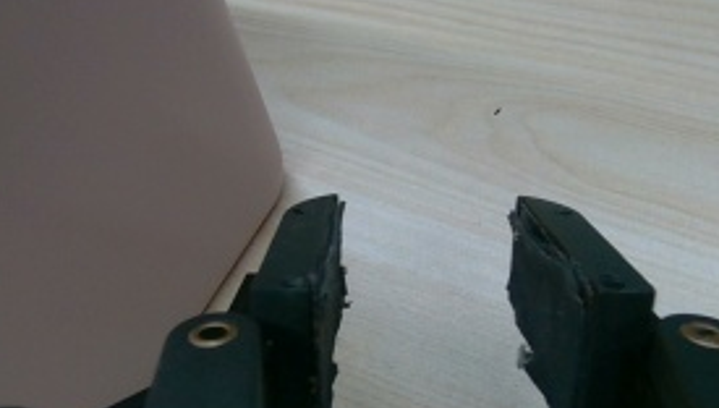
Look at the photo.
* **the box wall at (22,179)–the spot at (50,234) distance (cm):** 1.4
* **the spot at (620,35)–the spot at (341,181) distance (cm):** 12.1
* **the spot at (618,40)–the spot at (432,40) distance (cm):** 7.0
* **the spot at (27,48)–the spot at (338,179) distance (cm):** 11.2
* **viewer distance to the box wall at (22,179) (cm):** 9.9
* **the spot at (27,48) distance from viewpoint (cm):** 9.2
